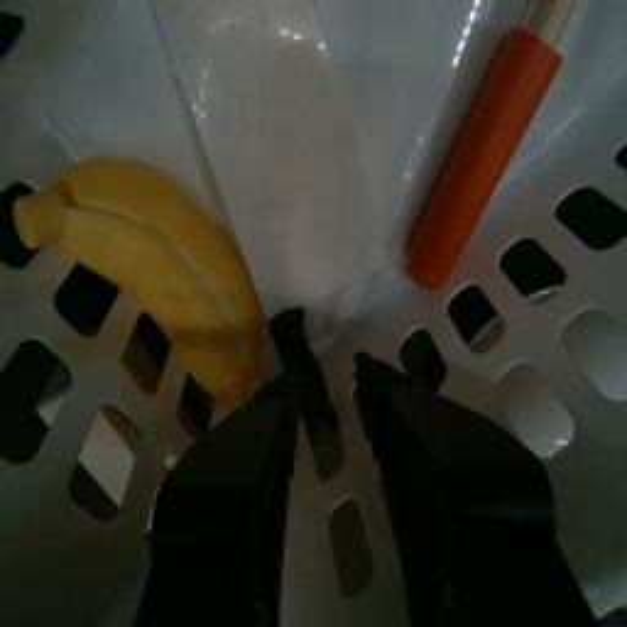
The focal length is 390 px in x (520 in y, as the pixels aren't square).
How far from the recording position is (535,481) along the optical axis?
7.2cm

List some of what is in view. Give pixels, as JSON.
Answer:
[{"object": "yellow banana", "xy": [153, 265]}, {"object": "pale blade", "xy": [307, 123]}, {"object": "white basket", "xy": [527, 319]}]

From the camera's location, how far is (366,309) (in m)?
0.168
